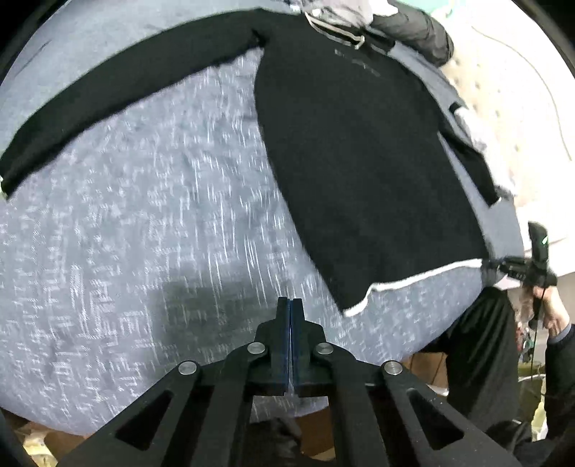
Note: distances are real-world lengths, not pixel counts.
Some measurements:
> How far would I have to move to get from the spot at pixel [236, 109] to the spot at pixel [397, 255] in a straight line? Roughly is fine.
Looks like 10 in.
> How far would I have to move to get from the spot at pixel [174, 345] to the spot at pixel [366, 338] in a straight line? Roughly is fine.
Looks like 7 in.
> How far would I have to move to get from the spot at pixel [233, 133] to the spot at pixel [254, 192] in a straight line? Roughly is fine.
Looks like 3 in.
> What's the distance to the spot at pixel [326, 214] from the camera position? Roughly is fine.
The camera is 8 in from the spot at pixel [326, 214].
